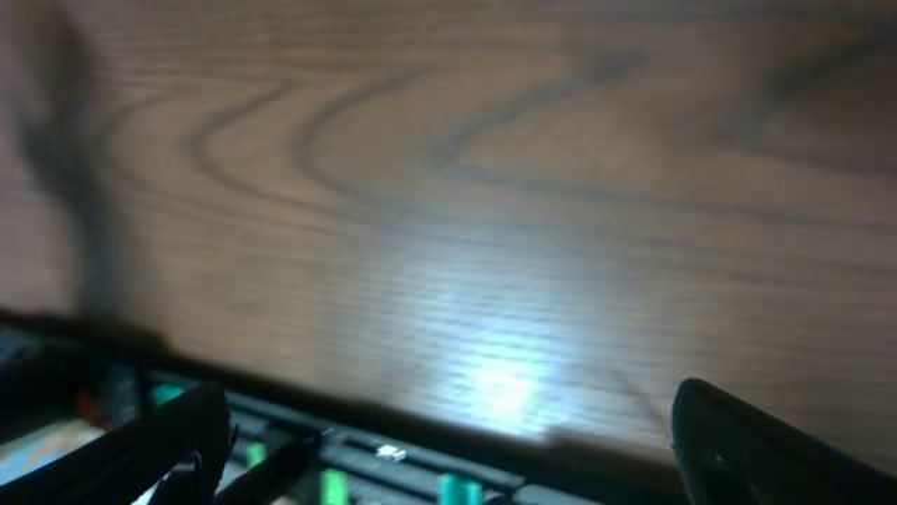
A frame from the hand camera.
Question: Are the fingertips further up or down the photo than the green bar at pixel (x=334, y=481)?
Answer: up

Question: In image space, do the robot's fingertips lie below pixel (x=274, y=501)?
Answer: no

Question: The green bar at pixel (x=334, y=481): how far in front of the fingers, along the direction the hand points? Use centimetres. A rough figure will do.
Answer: about 13 centimetres

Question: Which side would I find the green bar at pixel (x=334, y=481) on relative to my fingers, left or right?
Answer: left

